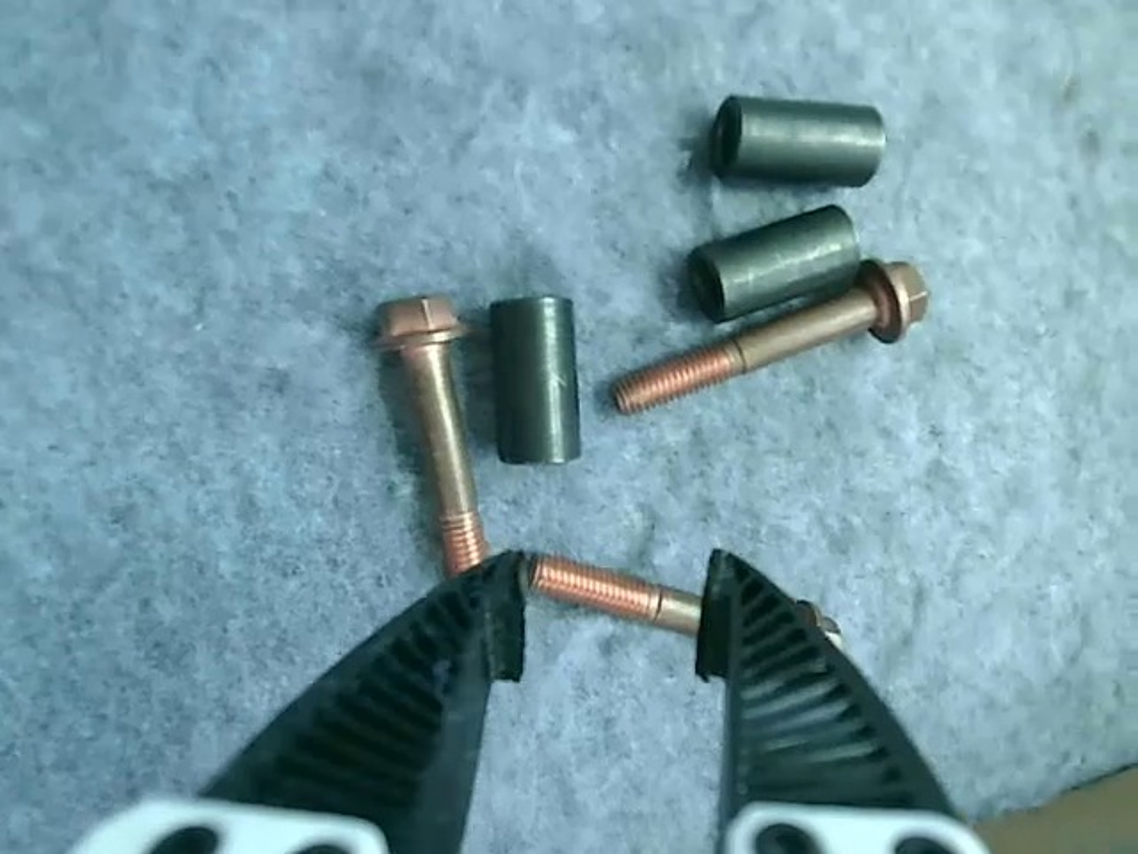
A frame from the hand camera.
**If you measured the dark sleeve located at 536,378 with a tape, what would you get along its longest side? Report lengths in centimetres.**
3.4 cm

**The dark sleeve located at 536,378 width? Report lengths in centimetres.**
1.7 cm

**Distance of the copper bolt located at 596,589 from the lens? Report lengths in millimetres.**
180 mm

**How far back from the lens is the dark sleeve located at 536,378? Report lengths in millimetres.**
164 mm

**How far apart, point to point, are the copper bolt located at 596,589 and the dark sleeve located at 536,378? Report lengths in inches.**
2.0 in

